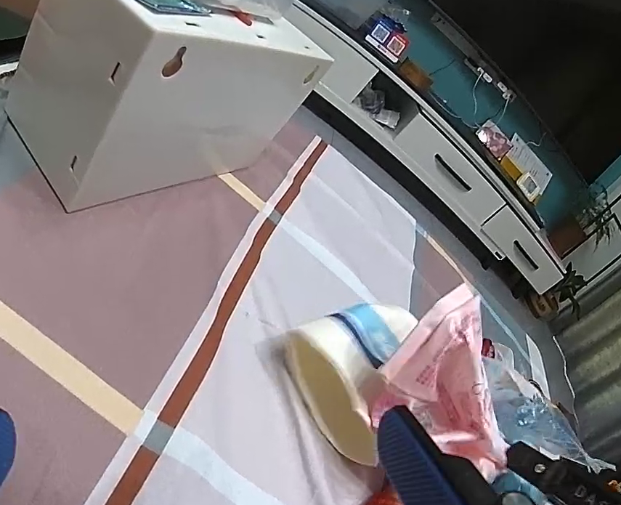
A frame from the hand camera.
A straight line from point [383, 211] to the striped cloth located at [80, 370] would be 40 centimeters long.
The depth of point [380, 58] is 169 centimeters.
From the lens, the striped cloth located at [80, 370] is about 17 centimeters away.
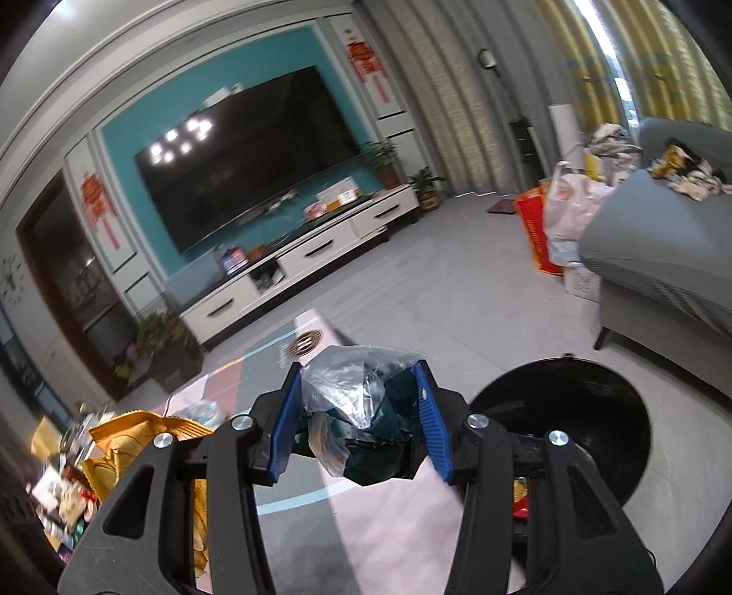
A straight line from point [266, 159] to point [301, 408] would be 227 centimeters long.
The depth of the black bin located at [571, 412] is 28 centimeters.
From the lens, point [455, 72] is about 162 centimeters away.
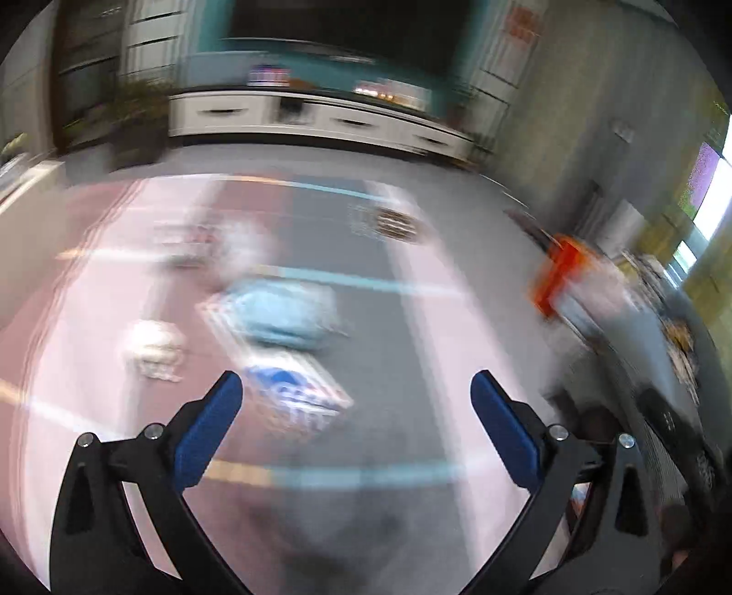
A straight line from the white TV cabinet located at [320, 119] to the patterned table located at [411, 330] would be 170 centimeters long.
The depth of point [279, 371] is 20 centimeters.
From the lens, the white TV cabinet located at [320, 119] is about 152 centimeters away.
